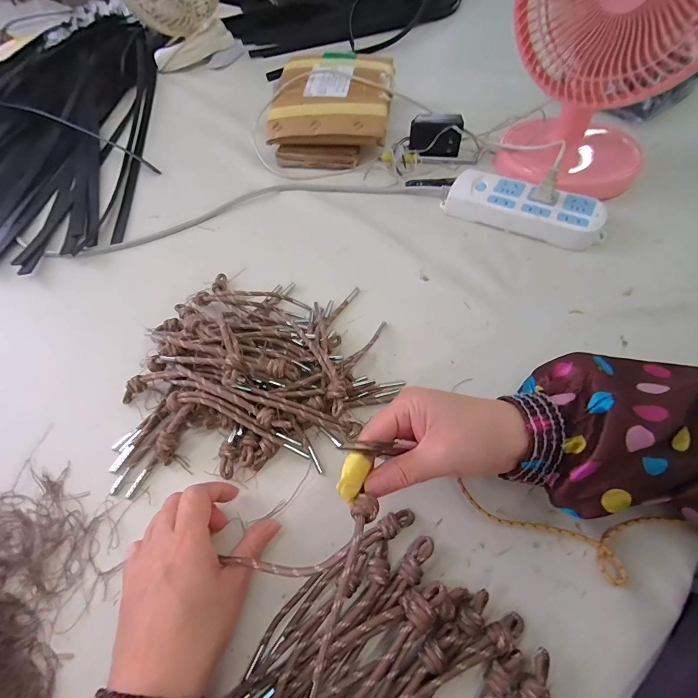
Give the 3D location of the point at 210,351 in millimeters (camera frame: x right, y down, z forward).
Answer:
(-119, 2, 299)

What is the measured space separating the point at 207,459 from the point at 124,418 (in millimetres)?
100

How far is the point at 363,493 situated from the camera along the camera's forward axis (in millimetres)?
221

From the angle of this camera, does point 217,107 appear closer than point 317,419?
No

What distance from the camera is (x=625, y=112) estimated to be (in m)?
0.575

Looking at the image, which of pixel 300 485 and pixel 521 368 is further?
pixel 521 368

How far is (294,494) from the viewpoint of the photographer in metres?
0.285

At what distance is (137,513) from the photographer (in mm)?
283

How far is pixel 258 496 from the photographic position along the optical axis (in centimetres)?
28.6

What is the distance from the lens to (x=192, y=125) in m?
0.618

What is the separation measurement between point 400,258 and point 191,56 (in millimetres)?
787

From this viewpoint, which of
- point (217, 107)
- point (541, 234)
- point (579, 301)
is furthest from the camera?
point (217, 107)

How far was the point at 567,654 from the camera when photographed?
220 mm

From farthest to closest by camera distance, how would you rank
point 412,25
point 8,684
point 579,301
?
point 412,25 → point 579,301 → point 8,684

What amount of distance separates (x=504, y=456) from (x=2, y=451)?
0.426 metres

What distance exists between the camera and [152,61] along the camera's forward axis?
30.77 inches

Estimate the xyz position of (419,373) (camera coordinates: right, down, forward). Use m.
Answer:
(0.070, 0.024, 0.343)

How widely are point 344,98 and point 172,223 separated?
327mm

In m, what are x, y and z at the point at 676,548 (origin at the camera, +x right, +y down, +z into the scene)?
(0.230, 0.140, 0.244)

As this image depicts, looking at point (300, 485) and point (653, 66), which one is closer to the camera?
point (300, 485)

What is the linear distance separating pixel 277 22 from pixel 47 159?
0.707 metres

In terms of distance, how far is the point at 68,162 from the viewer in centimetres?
57.6

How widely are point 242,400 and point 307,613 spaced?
160 mm
